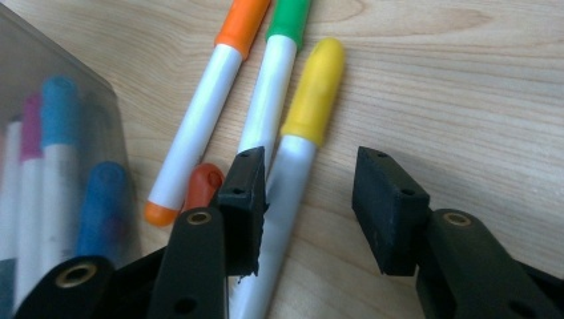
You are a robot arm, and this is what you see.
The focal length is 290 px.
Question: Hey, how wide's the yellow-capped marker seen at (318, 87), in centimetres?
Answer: It measures about 1.5 cm.

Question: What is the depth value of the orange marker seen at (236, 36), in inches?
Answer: The camera is 5.5 in from the orange marker seen at (236, 36).

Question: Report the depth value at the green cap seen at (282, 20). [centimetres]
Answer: It's 13.2 cm away.

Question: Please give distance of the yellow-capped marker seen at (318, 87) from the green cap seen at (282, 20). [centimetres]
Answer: Approximately 4.0 cm.

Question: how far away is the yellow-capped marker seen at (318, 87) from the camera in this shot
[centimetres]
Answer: It's roughly 11.7 cm from the lens.

